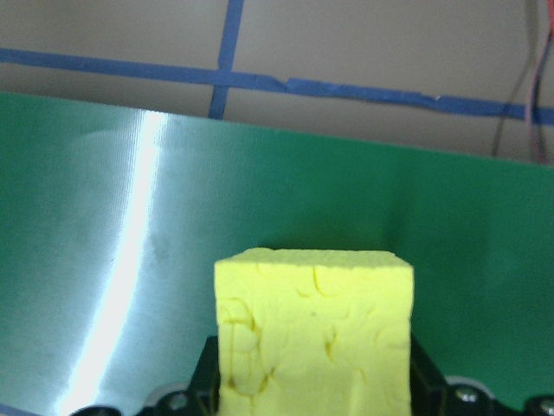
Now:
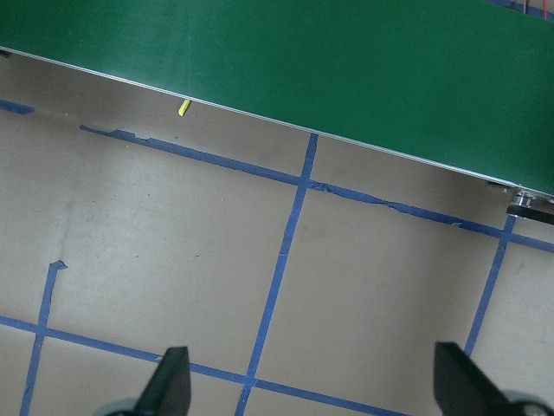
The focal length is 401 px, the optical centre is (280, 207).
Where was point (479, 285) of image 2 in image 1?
out of view
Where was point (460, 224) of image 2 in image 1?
out of view
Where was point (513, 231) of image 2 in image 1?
out of view
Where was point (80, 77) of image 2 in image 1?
out of view
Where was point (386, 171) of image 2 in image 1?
out of view
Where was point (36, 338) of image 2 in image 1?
out of view
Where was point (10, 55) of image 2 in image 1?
out of view
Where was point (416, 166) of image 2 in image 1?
out of view
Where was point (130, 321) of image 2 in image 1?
out of view
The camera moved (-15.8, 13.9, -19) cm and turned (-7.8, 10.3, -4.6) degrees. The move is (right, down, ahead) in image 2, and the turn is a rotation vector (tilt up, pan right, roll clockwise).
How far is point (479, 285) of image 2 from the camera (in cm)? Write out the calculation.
In image 1: out of view, so can't triangulate
Depth ~ 46.4 cm
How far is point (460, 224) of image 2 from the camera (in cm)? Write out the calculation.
In image 1: out of view, so can't triangulate
Depth ~ 45.6 cm
